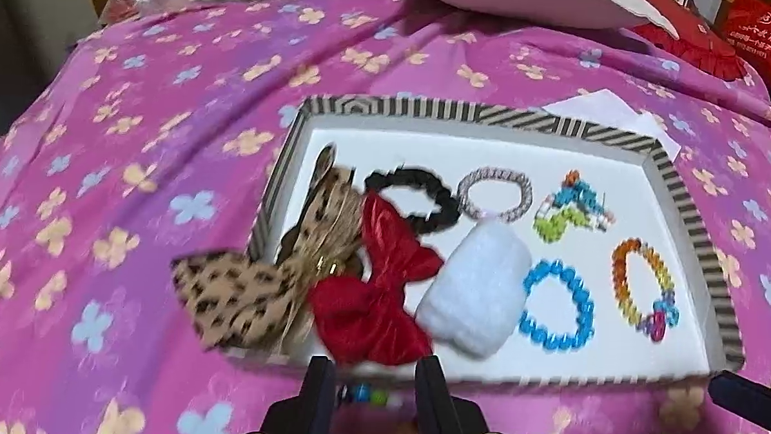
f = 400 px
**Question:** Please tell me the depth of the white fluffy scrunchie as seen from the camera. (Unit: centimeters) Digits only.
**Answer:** 19.6

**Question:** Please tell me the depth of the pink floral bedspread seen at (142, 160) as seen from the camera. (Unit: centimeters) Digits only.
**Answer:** 30.9

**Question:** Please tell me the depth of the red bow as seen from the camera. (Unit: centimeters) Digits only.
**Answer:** 21.5

